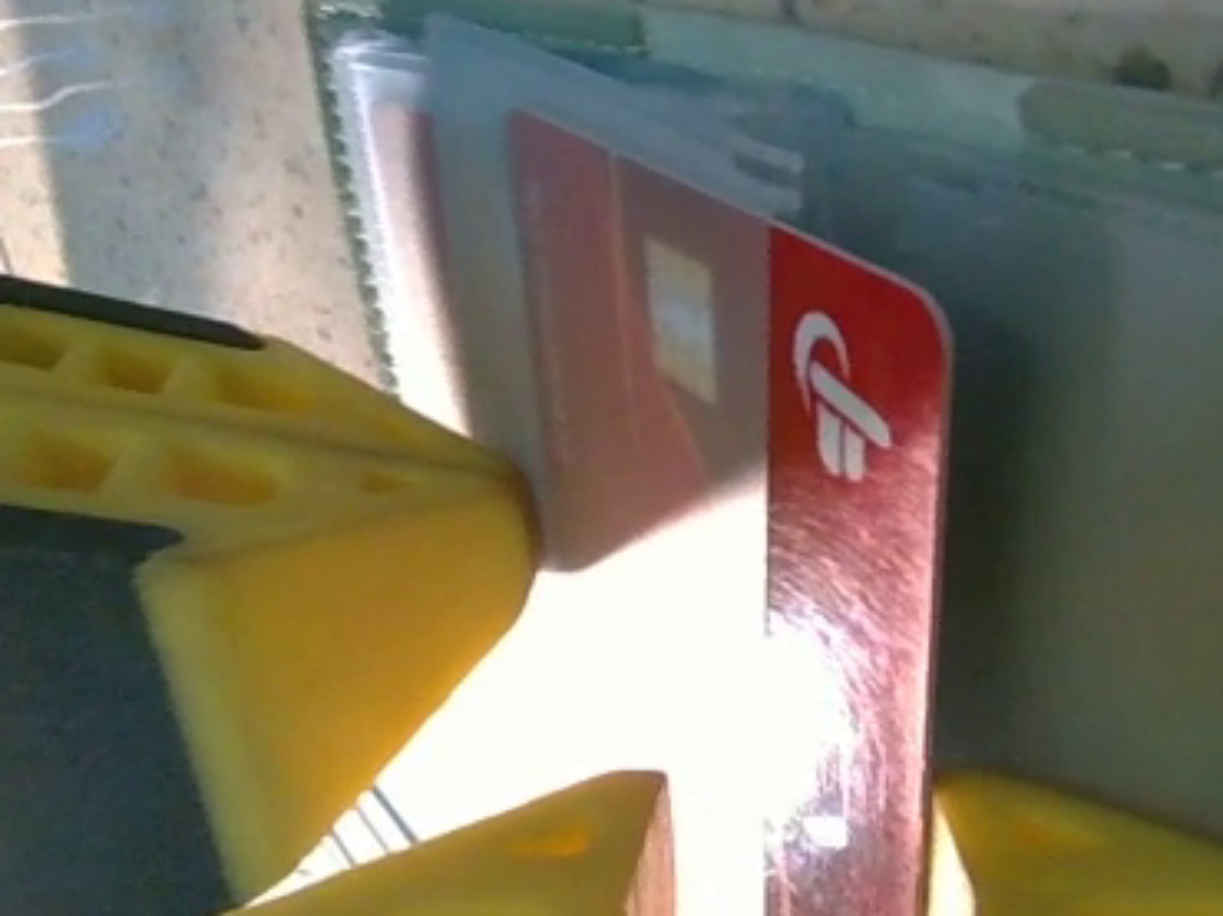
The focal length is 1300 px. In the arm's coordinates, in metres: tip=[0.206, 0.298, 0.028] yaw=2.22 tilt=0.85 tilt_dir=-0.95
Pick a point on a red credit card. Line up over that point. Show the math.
Red credit card: pixel (854, 639)
Spot straight below the gripper: (845, 800)
Offset right in the image: about 0.001 m
Offset up in the image: about 0.016 m
Image right, in the arm's axes = (cos(yaw), sin(yaw)) = (cos(2.22), sin(2.22)) = (-0.605, 0.797)
Image up, in the arm's axes = (-sin(yaw), cos(yaw)) = (-0.797, -0.605)
Move = offset right * image right + offset up * image up = 0.001 * (-0.605, 0.797) + 0.016 * (-0.797, -0.605) = (-0.013, -0.009) m
Target = tip + move = (0.206, 0.298) + (-0.013, -0.009) = (0.193, 0.289) m
Distance to move = sqrt((-0.013)^2 + (-0.009)^2) = 0.016 m
Lined up to begin with (within 0.02 m)? 0.016 < 0.02, so yes
